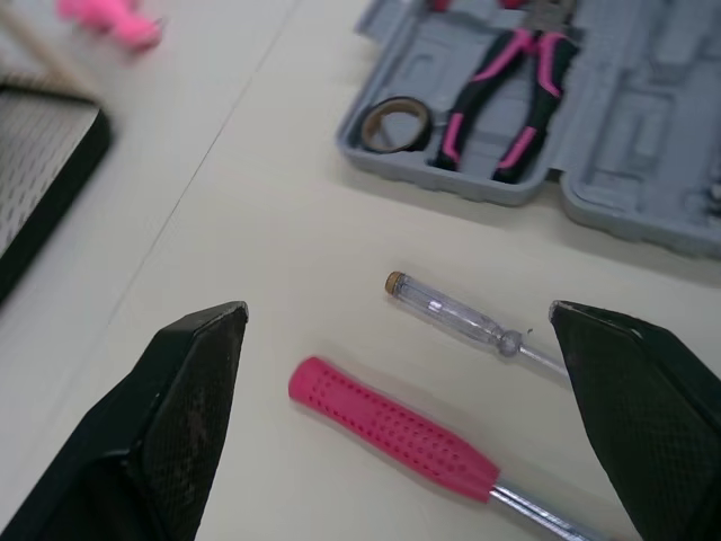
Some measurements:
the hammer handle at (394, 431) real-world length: 101mm
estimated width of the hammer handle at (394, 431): 22mm
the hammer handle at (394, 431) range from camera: 192mm
